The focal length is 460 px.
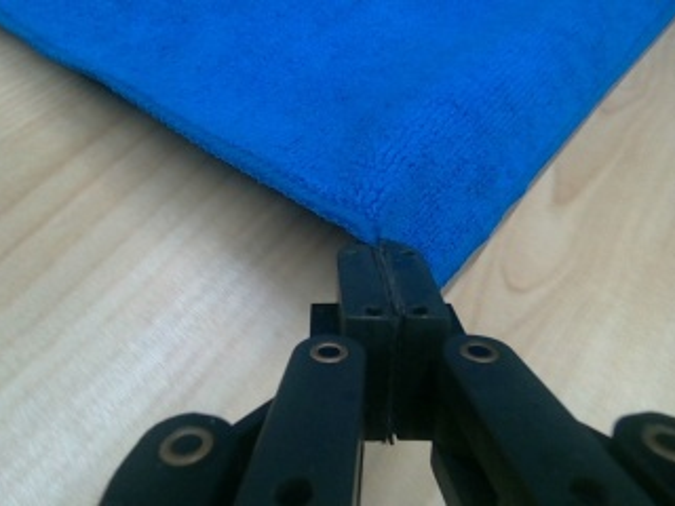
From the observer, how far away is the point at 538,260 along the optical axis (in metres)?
0.160

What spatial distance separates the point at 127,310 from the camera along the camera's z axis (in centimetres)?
12.5

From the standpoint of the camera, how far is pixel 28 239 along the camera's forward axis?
12.6cm

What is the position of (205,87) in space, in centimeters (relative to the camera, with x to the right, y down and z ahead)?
(-4.2, -5.3, 14.6)

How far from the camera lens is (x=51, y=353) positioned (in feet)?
0.383

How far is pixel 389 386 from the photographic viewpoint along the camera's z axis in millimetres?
81

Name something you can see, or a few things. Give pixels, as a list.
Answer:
- cloth [355,104]

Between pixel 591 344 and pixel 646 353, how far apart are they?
0.069 feet

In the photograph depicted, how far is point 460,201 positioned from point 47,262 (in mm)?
124

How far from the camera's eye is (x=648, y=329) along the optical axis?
0.524 feet

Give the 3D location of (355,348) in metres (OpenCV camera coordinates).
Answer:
(0.003, 0.015, 0.074)

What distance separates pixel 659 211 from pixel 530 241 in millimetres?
63

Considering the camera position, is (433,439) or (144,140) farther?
(144,140)

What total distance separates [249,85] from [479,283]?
10.1 cm

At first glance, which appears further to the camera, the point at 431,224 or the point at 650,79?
the point at 650,79

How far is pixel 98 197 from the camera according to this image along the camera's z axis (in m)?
0.135

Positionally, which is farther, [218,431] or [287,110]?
[287,110]

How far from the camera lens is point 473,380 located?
0.066 meters
